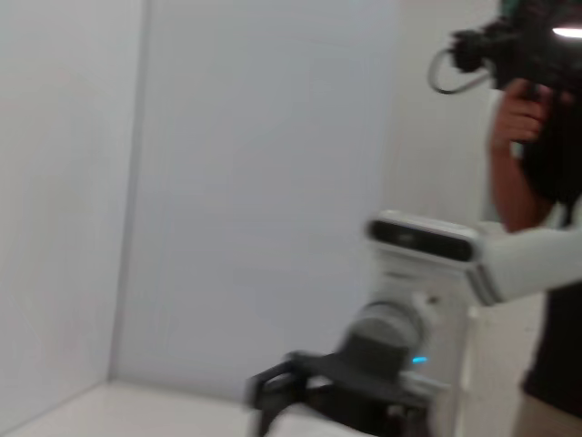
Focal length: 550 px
Input: Say which is more distant from the camera: the spot at pixel x=72, y=49 or the spot at pixel x=321, y=165.
Output: The spot at pixel x=321, y=165.
Input: Say which is more distant from the camera: the spot at pixel x=354, y=301 or the spot at pixel x=89, y=151.
Output: The spot at pixel x=354, y=301.
Input: Say which is more distant from the camera: the spot at pixel x=89, y=185 or the spot at pixel x=250, y=230.
Output: The spot at pixel x=250, y=230.
